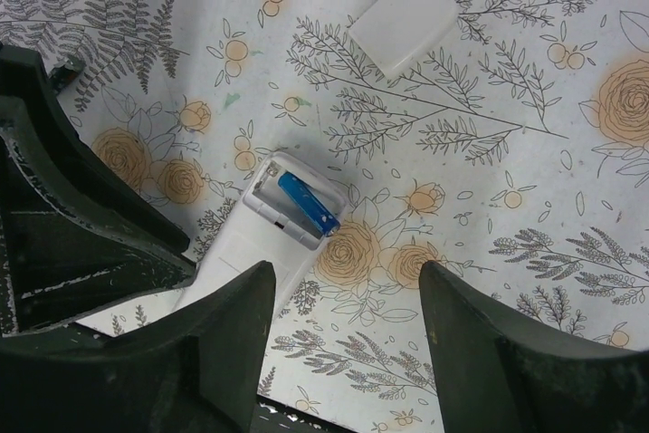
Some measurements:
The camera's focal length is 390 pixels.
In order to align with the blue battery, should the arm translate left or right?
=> left
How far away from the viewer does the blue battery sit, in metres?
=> 0.208 metres
